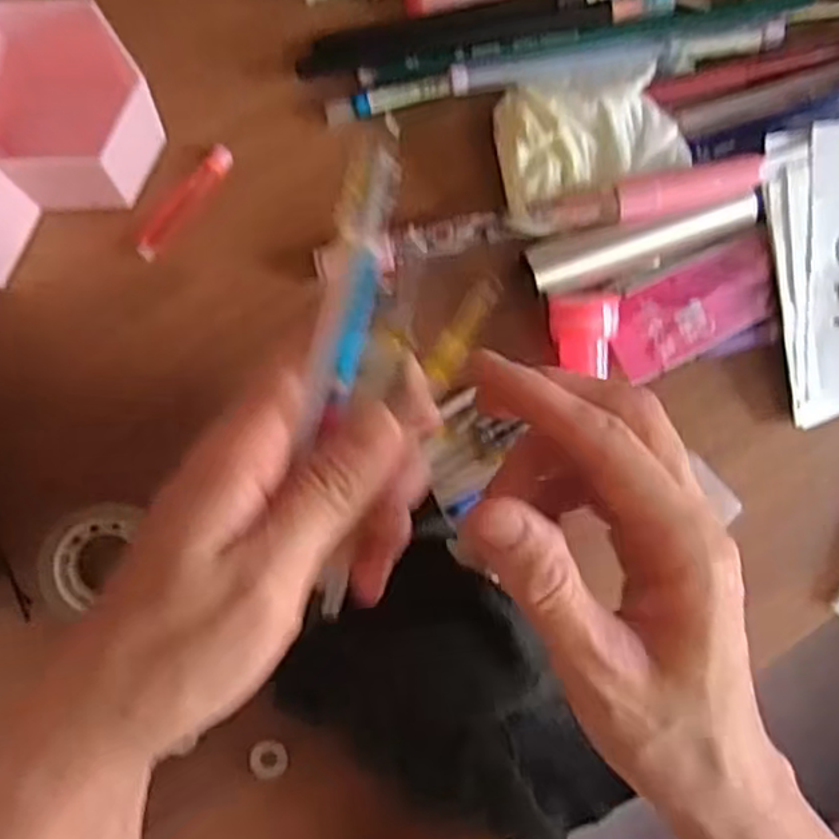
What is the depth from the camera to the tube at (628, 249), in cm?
34.3
